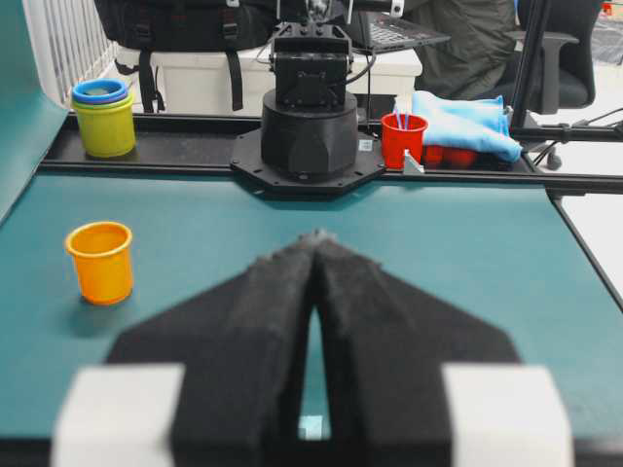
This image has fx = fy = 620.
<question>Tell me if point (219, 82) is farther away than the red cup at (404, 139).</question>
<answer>yes</answer>
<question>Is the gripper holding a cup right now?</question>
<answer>No, there is no cup between its fingers.</answer>
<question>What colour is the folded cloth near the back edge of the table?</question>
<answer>Blue</answer>
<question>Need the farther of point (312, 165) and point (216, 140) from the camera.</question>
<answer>point (216, 140)</answer>
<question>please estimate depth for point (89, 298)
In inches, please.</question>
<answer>23.7</answer>
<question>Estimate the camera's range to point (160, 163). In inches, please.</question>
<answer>33.1</answer>
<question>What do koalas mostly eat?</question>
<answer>Eucalyptus leaves</answer>
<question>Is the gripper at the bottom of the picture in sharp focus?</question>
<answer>No, it's blurry</answer>
